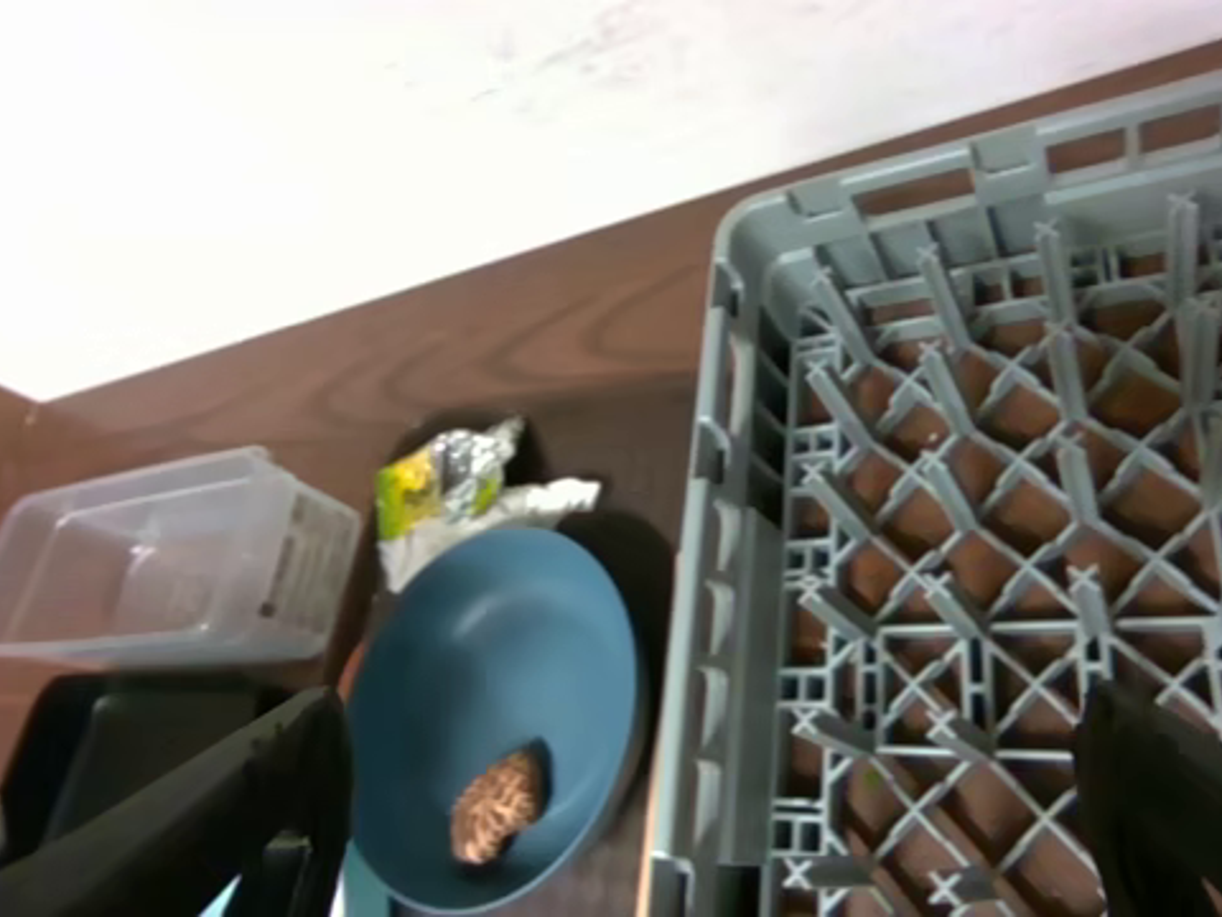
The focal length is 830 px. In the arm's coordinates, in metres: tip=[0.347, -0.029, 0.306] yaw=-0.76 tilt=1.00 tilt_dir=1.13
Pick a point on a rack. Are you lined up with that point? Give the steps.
Rack: pixel (1139, 510)
Spot straight below the gripper: (1055, 861)
Gap right in the picture ≈ 0.062 m
Gap up in the picture ≈ 0.143 m
Picture right, in the arm's axes = (cos(yaw), sin(yaw)) = (cos(-0.76), sin(-0.76)) = (0.725, -0.689)
Picture up, in the arm's axes = (-sin(yaw), cos(yaw)) = (0.689, 0.725)
Move = gap right × picture right + gap up × picture up = 0.062 × (0.725, -0.689) + 0.143 × (0.689, 0.725) = (0.143, 0.061) m
New position = tip + move = (0.347, -0.029) + (0.143, 0.061) = (0.490, 0.032) m
Distance to move = √(0.143² + 0.061²) = 0.155 m
Lined up (within 0.02 m)? 0.155 ≥ 0.02, so no
